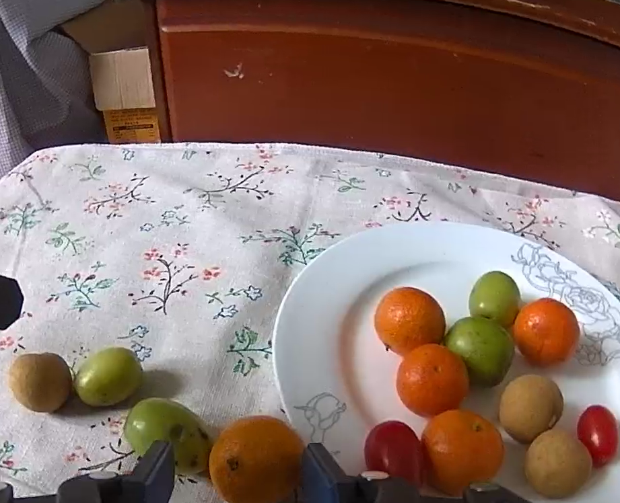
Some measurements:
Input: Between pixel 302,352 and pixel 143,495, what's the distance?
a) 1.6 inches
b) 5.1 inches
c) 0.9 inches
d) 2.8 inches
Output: b
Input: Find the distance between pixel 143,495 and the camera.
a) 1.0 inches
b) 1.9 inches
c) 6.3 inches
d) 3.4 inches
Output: d
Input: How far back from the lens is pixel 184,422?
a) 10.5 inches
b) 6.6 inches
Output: b
